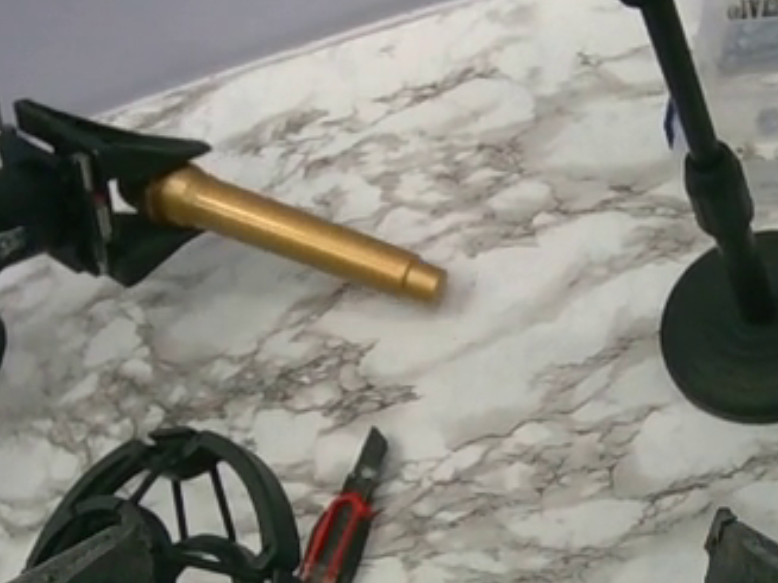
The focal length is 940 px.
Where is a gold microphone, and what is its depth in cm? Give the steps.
Location: (189, 201)
Edges: (150, 185), (445, 278)
Size in the image = sqrt((445 - 150)^2 + (278 - 185)^2) = 309 px
True size: about 20.4 cm
Depth = focal length * true size / size in the image = 940 * 20.4 / 309 = 62.1 cm
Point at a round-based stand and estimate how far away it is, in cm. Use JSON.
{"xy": [755, 374], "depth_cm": 47.7}
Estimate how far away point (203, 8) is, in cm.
75.5
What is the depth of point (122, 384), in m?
0.707
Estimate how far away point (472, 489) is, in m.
0.539
